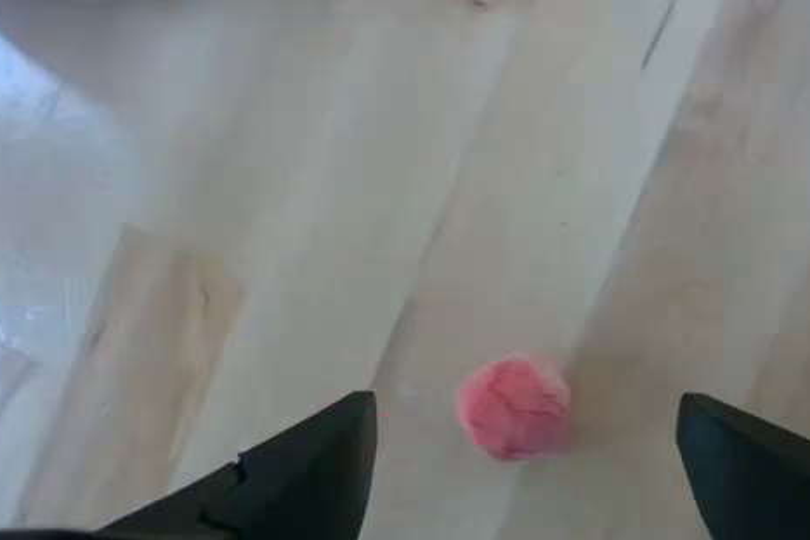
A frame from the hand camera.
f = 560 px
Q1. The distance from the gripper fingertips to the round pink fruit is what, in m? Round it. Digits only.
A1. 0.03

